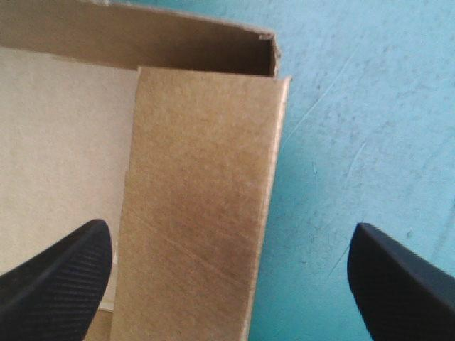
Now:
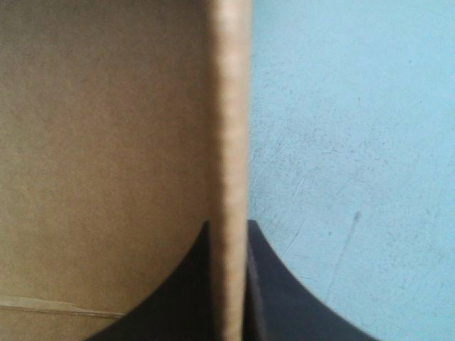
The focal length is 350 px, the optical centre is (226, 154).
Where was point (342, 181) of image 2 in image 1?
[433, 144]
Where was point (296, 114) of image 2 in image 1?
[346, 25]
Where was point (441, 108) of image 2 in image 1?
out of view
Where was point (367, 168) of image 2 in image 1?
out of view
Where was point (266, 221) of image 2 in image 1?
[301, 222]
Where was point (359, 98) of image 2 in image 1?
out of view
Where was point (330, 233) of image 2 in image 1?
[410, 233]
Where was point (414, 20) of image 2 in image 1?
out of view
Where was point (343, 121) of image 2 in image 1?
[438, 28]
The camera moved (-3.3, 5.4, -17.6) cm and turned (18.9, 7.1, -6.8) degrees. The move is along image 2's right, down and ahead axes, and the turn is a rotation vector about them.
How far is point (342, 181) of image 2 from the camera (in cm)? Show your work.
In image 1: (433, 144)
Lens distortion: small
With the camera's turn undone = (433, 144) rotated by (-18.9, -7.1, 6.8) degrees = (381, 282)
Shift in y = 282 − 181 = 101 px
Pixels from centre = 282 − 154 = 128 px
Depth = (focal length × move down − pixels from centre × move ahead) ÷ shift = (350 × 5.4 − 128 × (-17.6)) ÷ 101 = (1890 − (-2252.8)) ÷ 101 = 4142.8 ÷ 101 = 41.0 cm
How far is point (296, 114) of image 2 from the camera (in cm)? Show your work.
In image 1: (346, 25)
Lens distortion: small
With the camera's turn undone = (346, 25) rotated by (-18.9, -7.1, 6.8) degrees = (300, 159)
Shift in y = 159 − 114 = 45 px
Pixels from centre = 159 − 154 = 5 px
Depth = (focal length × move down − pixels from centre × move ahead) ÷ shift = (350 × 5.4 − 5 × (-17.6)) ÷ 45 = (1890 − (-88)) ÷ 45 = 1978 ÷ 45 = 44.0 cm
